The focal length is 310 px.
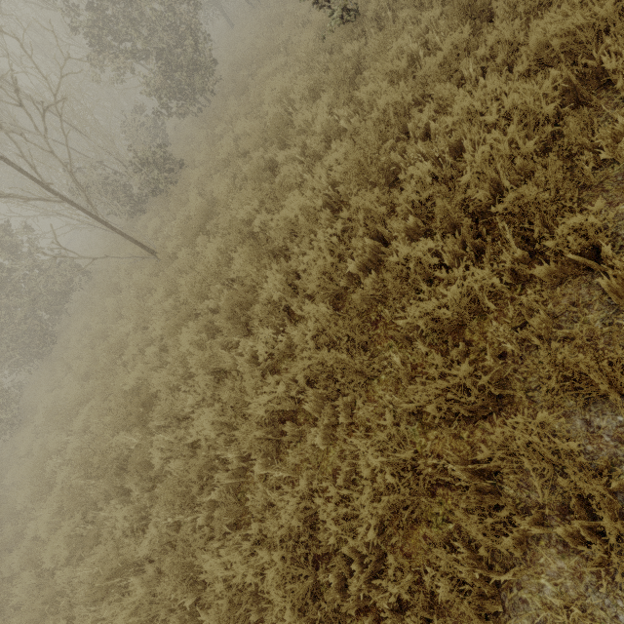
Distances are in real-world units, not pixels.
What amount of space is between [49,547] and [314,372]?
267 inches

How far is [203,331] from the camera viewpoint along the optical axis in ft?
19.2

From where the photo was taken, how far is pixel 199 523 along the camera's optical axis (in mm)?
4113

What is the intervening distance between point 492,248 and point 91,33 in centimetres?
1517

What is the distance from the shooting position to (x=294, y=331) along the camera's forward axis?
13.2 feet

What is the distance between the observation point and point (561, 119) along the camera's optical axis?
326cm

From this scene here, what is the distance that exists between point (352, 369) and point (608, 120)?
3386 mm

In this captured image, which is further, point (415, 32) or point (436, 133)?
point (415, 32)

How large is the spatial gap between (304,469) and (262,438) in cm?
65

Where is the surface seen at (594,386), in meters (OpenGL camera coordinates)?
(1.83, -0.48, -2.02)

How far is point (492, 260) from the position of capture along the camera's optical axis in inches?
116

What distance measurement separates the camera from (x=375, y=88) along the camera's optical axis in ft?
16.5

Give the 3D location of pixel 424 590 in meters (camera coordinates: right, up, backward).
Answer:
(0.85, -2.11, -2.36)

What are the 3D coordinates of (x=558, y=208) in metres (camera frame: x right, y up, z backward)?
(2.18, 0.92, -2.76)

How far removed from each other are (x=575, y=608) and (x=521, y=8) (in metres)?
5.63

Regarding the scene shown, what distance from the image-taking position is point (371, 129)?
4.73m

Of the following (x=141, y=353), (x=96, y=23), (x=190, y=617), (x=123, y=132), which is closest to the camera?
(x=190, y=617)

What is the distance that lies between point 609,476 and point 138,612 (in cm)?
496

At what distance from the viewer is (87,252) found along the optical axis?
2056cm

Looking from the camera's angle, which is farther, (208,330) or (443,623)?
(208,330)

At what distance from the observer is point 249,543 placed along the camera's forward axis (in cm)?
308

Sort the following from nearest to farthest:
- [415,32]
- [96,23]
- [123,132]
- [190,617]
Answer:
[190,617]
[415,32]
[96,23]
[123,132]

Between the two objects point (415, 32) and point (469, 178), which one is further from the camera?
point (415, 32)
